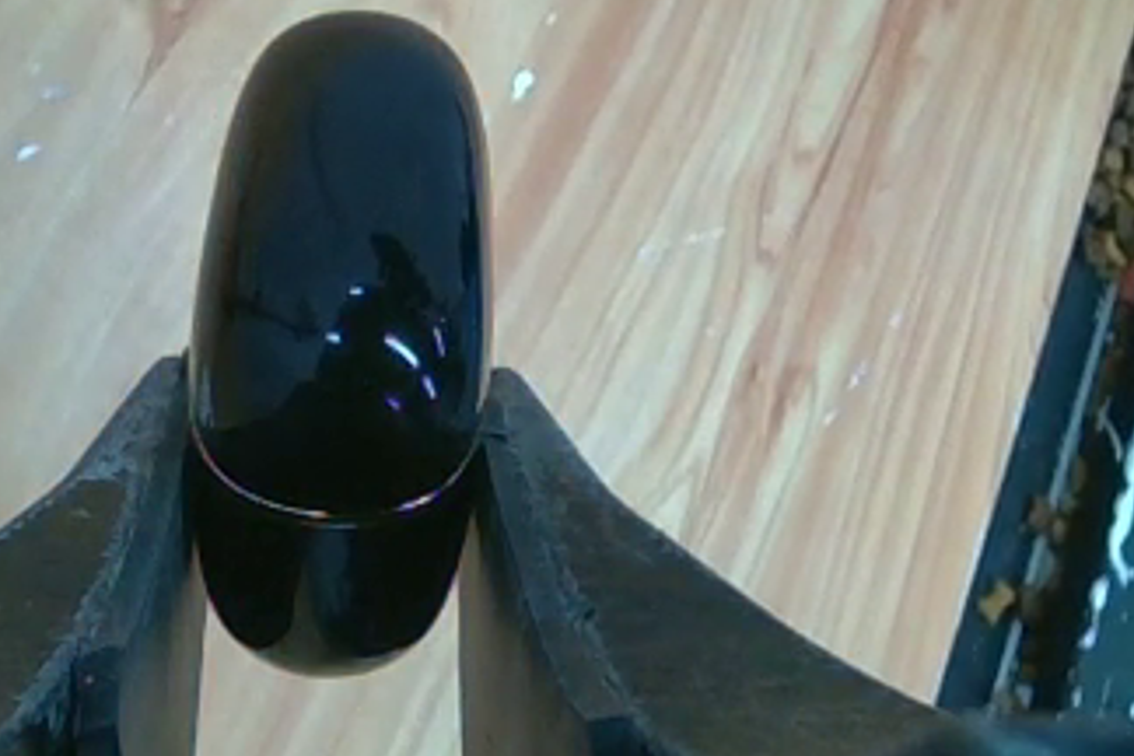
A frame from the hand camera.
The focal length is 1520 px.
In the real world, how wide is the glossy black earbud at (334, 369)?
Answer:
0.9 inches
